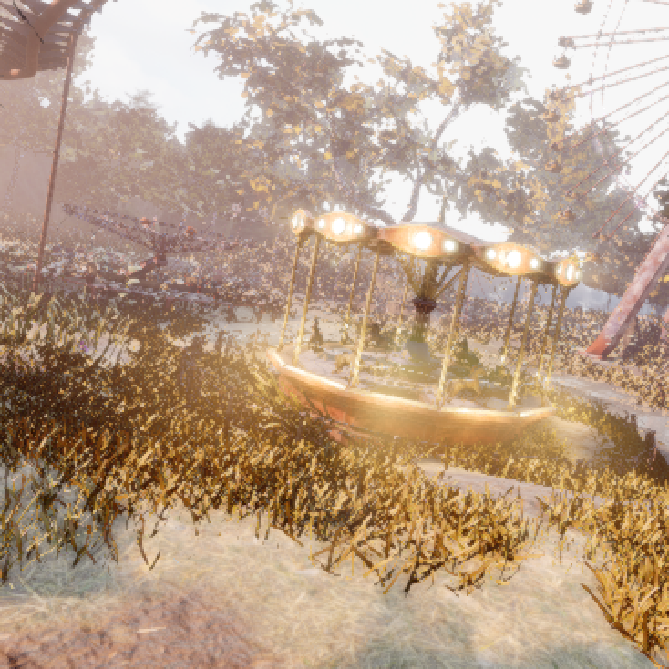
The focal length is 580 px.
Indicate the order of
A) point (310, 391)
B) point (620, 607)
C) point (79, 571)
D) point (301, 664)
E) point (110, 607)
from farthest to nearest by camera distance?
point (310, 391), point (620, 607), point (79, 571), point (110, 607), point (301, 664)

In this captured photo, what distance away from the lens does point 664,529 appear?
25.6 ft

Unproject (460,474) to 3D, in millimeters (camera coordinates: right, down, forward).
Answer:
(2427, 2602, 10853)

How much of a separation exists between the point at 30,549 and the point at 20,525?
0.36 metres

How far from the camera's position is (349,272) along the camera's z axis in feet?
197

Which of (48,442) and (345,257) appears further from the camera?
(345,257)

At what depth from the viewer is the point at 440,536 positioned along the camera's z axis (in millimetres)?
6138

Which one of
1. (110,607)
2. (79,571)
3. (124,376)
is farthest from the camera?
(124,376)

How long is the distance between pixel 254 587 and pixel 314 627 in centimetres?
70

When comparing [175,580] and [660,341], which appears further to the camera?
[660,341]

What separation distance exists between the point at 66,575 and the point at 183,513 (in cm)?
145

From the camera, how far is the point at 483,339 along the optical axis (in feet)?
128

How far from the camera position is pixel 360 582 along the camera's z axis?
5565 millimetres

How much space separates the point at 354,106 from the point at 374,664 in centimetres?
5942

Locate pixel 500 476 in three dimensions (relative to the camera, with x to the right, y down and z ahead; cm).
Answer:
(336, 280, 1139)

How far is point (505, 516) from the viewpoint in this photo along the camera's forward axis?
712 cm

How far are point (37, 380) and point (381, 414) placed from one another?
6850mm

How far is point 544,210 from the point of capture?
74315 mm

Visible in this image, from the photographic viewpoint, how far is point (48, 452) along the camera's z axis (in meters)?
7.82

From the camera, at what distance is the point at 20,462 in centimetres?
691

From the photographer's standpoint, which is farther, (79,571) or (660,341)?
(660,341)

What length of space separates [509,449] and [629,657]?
28.3 feet

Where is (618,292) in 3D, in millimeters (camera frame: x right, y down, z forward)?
(33970, -5036, 64962)
